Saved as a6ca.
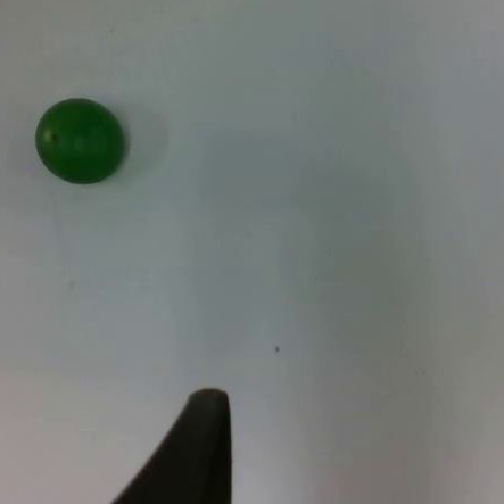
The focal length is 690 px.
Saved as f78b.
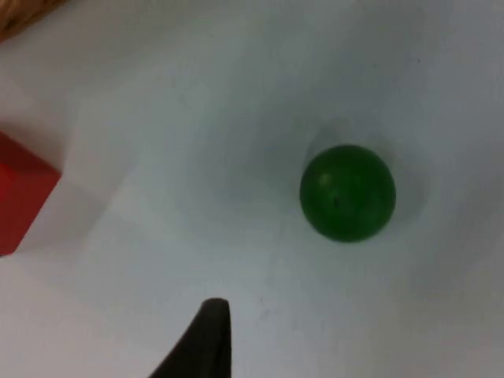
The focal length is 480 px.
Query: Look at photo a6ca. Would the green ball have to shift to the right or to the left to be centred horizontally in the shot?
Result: Right
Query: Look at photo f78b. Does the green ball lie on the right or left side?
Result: Right
